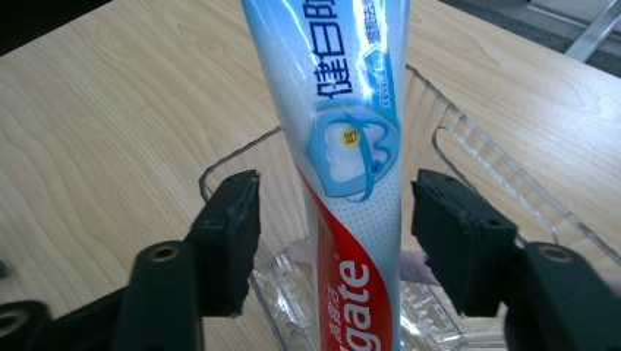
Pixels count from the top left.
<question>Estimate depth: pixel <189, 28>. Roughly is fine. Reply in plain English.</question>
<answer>Roughly 33 cm from the viewpoint.</answer>
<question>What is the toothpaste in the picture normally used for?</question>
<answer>It is used with a toothbrush to clean teeth.</answer>
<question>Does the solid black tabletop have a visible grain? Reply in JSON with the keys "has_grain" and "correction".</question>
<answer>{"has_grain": true, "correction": "The tabletop is not black; it is light brown with a wood grain."}</answer>
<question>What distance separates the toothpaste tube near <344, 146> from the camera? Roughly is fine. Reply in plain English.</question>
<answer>I'd say 9 cm.</answer>
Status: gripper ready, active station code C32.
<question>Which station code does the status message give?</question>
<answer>The active station code is C32.</answer>
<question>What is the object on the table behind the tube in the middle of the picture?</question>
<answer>It is a clear plastic tray.</answer>
